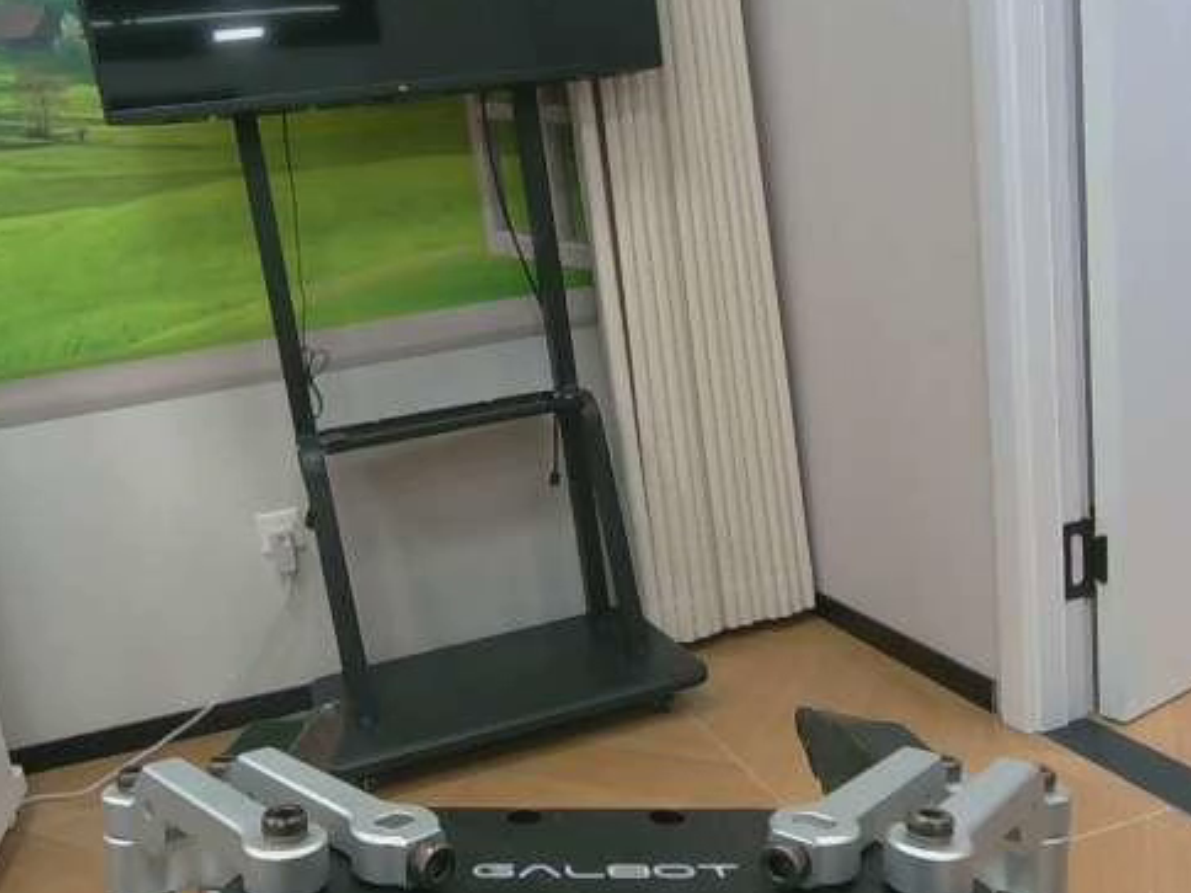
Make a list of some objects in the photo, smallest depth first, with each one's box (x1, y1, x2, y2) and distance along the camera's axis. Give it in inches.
- black door hinge: [1063, 517, 1110, 600], 58.4 in
- black TV stand: [234, 86, 706, 780], 69.4 in
- white wall socket: [253, 509, 305, 576], 76.3 in

